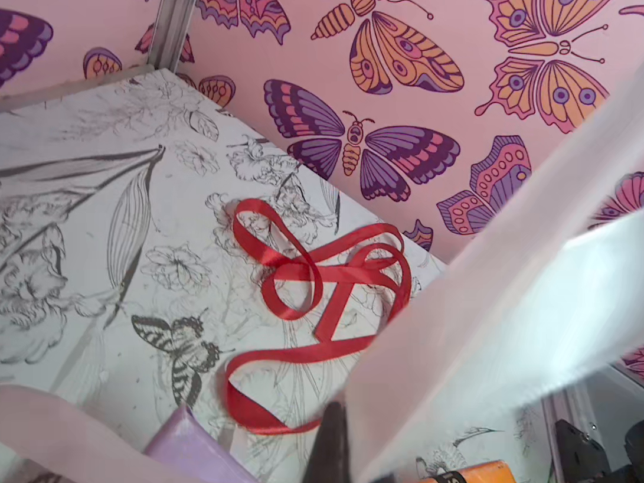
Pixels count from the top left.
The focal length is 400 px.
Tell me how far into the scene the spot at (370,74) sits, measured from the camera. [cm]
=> Approximately 57.3 cm.
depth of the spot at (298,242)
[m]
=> Roughly 0.483 m.
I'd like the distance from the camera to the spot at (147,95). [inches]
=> Roughly 22.2 in.
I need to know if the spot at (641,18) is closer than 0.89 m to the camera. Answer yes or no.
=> yes
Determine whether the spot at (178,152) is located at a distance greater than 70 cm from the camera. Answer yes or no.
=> no
